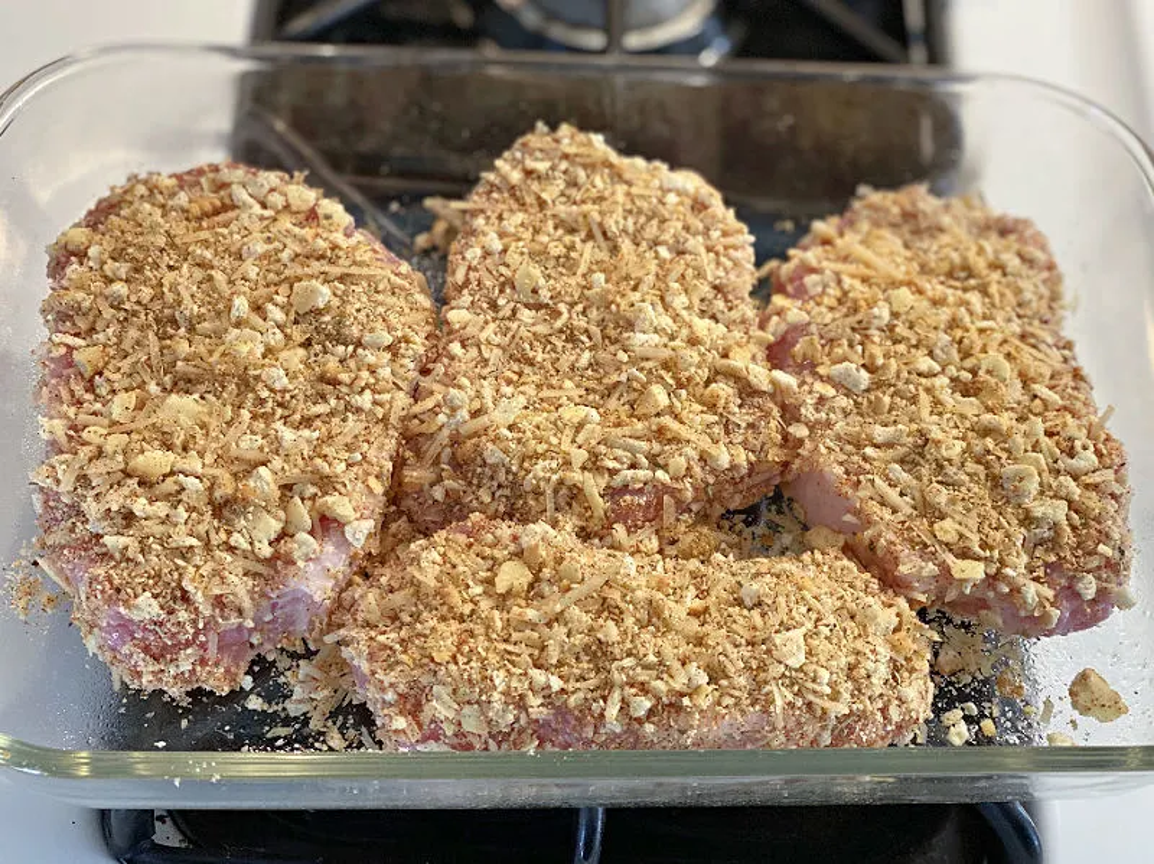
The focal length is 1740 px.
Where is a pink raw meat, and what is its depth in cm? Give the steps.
Location: (219, 416)
Edge pixels: (172, 688), (258, 173)
Size in the image = √((258 - 172)² + (688 - 173)²) = 522 px
True size ≈ 11.7 cm
Distance = focal length · true size / size in the image = 1740 · 11.7 / 522 = 39.0 cm
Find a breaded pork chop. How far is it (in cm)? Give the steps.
Location: (629, 649)
Edge pixels: (339, 632), (928, 662)
Size in the image = √((928 - 339)² + (662 - 632)²) = 590 px
True size ≈ 12.5 cm
Distance = focal length · true size / size in the image = 1740 · 12.5 / 590 = 36.9 cm
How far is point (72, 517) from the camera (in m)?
0.382
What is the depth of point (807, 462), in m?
0.403
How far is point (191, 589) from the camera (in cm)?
37.1
